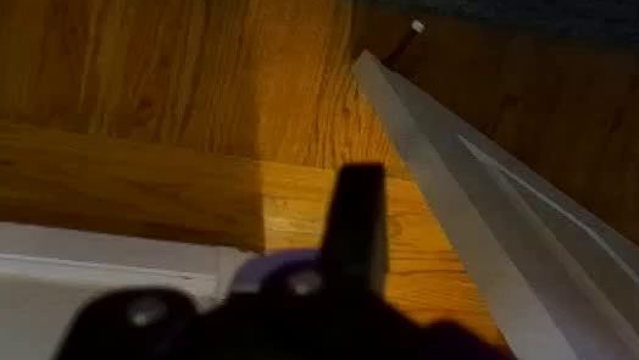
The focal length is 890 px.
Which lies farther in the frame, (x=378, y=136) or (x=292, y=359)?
(x=378, y=136)

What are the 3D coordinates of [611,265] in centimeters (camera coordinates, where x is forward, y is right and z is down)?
(101.6, 34.1, 10.1)

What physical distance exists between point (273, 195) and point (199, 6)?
0.320 metres

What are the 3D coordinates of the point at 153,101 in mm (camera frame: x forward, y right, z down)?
(1396, -244, -119)

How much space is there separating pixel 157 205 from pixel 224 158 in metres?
0.126

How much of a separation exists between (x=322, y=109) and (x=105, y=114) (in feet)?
1.050

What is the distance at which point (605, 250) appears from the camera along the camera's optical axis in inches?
43.61

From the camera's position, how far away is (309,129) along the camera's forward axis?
143.5 centimetres

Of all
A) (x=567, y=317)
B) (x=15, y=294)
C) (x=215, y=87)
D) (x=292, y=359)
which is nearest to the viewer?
(x=292, y=359)

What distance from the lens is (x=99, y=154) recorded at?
141.3 centimetres

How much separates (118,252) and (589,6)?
82.5cm

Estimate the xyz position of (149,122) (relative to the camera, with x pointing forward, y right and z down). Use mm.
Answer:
(1405, -251, -88)

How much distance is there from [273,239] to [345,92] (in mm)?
270

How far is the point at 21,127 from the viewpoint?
1390mm

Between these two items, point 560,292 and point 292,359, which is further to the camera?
point 560,292

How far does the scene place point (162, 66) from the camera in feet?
4.524

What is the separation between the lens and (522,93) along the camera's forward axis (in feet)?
4.766

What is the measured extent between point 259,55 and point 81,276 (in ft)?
1.320

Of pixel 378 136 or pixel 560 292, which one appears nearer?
pixel 560 292

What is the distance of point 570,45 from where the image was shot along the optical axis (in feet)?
4.696

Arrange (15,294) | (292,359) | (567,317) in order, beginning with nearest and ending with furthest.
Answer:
(292,359) → (567,317) → (15,294)

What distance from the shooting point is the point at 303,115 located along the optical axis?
1425 mm

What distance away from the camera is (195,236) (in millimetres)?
1471
